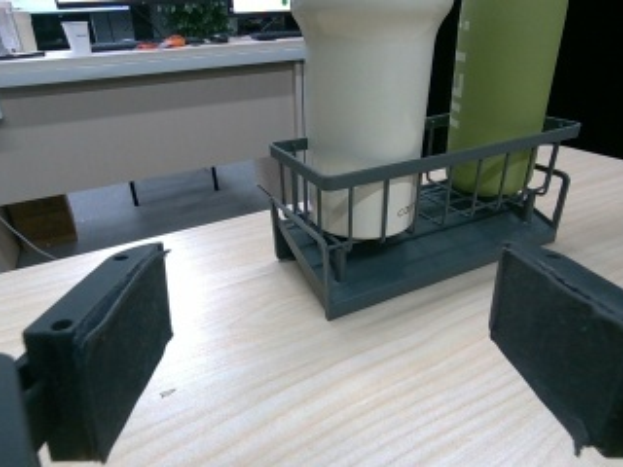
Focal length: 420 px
can see the bottle: yes
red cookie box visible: no
tumbler pixel: x=368, y=107
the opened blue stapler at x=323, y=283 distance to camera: can't see any opened blue stapler
basket pixel: x=415, y=209
